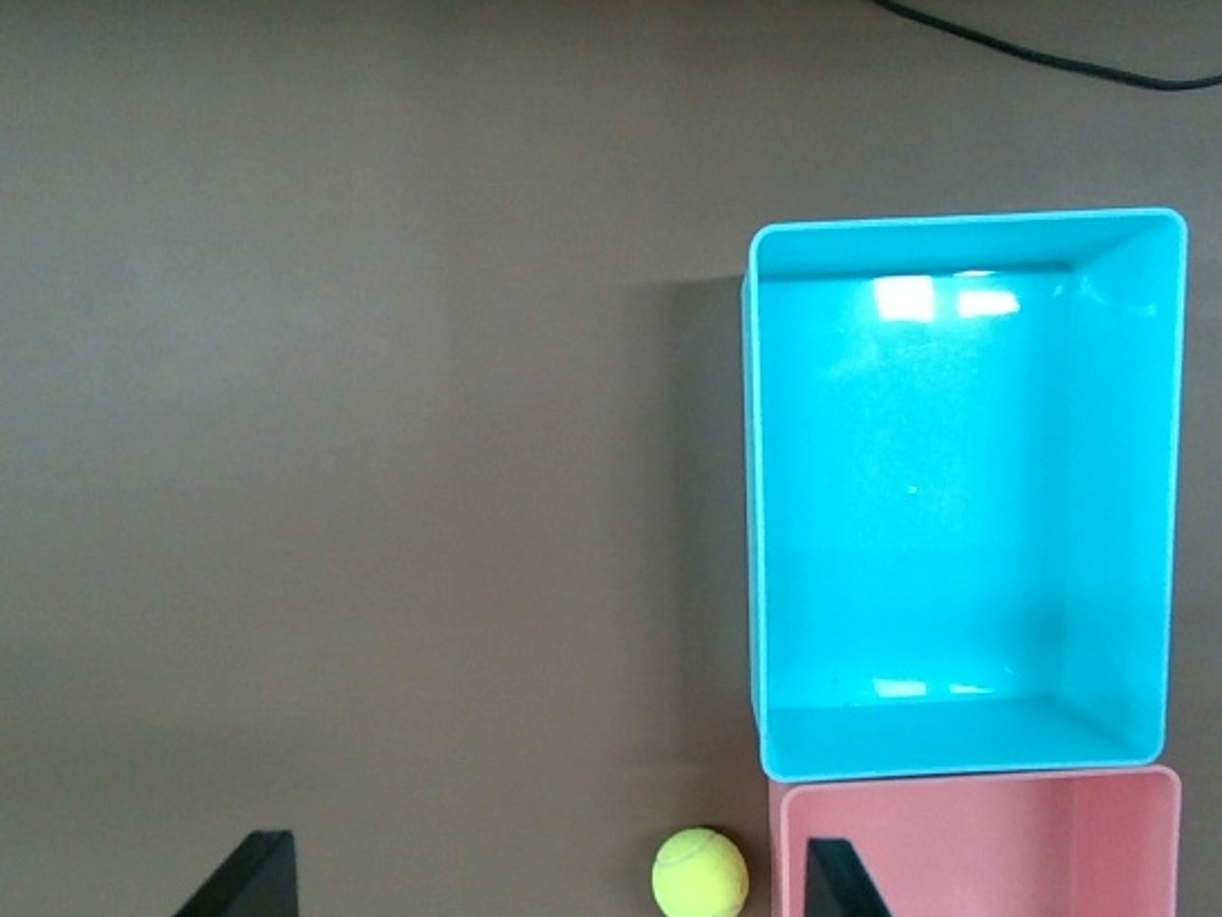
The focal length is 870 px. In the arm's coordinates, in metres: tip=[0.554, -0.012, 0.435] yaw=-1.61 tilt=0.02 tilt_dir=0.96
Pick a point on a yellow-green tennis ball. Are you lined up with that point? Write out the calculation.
Yellow-green tennis ball: at (702, 875)
Spot straight below the gripper: (603, 561)
Error right in the image: about 0.064 m
Error up in the image: about -0.206 m
Image right, in the arm's axes = (cos(yaw), sin(yaw)) = (cos(-1.61), sin(-1.61)) = (-0.039, -0.999)
Image up, in the arm's axes = (-sin(yaw), cos(yaw)) = (0.999, -0.039)
Move = error right * image right + error up * image up = 0.064 * (-0.039, -0.999) + (-0.206) * (0.999, -0.039) = (-0.208, -0.056) m
New position = tip + move = (0.554, -0.012) + (-0.208, -0.056) = (0.346, -0.068) m
Distance to move = sqrt((-0.208)^2 + (-0.056)^2) = 0.215 m
Lined up (within 0.02 m)? 0.215 >= 0.02, so no
